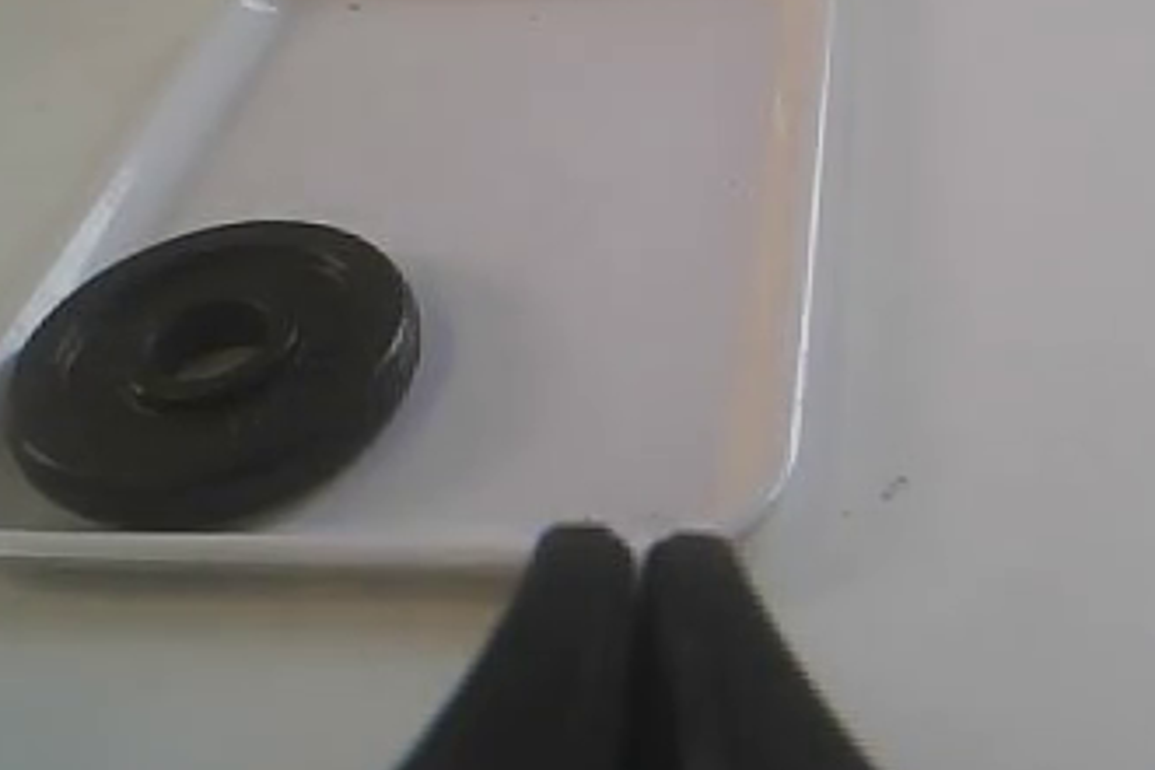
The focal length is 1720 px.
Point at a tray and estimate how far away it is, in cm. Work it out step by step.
Pixel: (575, 138)
Endpoints: (54, 257), (810, 257)
Size in pixels = 810 − 54 = 756 px
Real size ≈ 19.8 cm
Depth = focal length × real size / size in pixels = 1720 × 19.8 / 756 = 45.0 cm
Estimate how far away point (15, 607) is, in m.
0.36
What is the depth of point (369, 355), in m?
0.39
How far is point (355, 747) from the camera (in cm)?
31.7
